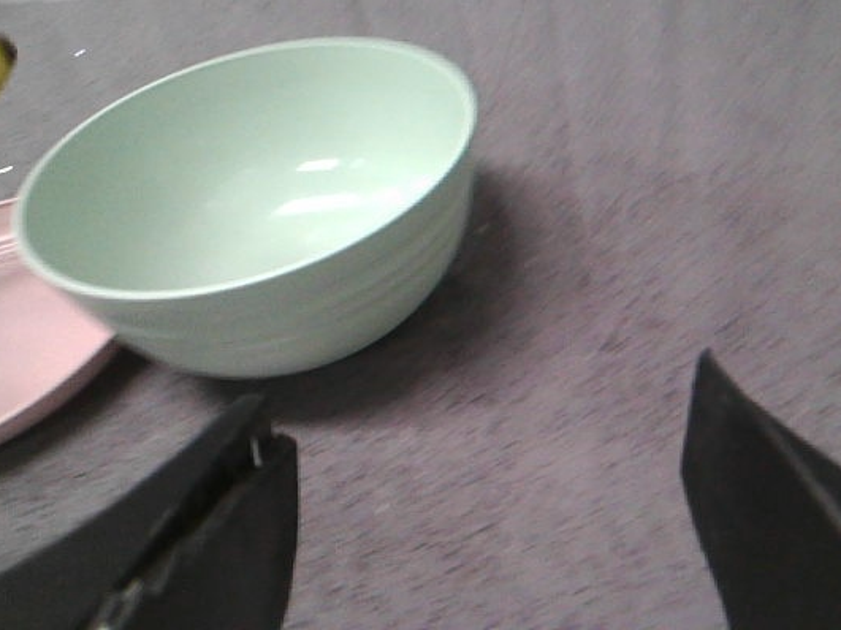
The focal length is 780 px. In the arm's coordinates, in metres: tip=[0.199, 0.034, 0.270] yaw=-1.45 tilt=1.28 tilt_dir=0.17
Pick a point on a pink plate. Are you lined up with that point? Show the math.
Pink plate: pixel (35, 349)
Spot straight below the gripper: below the image
Error right in the image ≈ -0.253 m
Error up in the image ≈ 0.208 m
Image right, in the arm's axes = (cos(yaw), sin(yaw)) = (cos(-1.45), sin(-1.45)) = (0.121, -0.993)
Image up, in the arm's axes = (-sin(yaw), cos(yaw)) = (0.993, 0.121)
Move = error right × image right + error up × image up = -0.253 × (0.121, -0.993) + 0.208 × (0.993, 0.121) = (0.176, 0.276) m
Target = tip + move = (0.199, 0.034) + (0.176, 0.276) = (0.375, 0.310) m
Length of the move = √(0.176² + 0.276²) = 0.327 m
Lined up (within 0.02 m)? 0.327 ≥ 0.02, so no
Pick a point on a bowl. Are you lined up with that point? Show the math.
Bowl: pixel (254, 214)
Spot straight below the gripper: below the image
Error right in the image ≈ -0.146 m
Error up in the image ≈ 0.273 m
Image right, in the arm's axes = (cos(yaw), sin(yaw)) = (cos(-1.45), sin(-1.45)) = (0.121, -0.993)
Image up, in the arm's axes = (-sin(yaw), cos(yaw)) = (0.993, 0.121)
Move = error right × image right + error up × image up = -0.146 × (0.121, -0.993) + 0.273 × (0.993, 0.121) = (0.253, 0.178) m
Target = tip + move = (0.199, 0.034) + (0.253, 0.178) = (0.452, 0.212) m
Length of the move = √(0.253² + 0.178²) = 0.309 m
Lined up (within 0.02 m)? 0.309 ≥ 0.02, so no
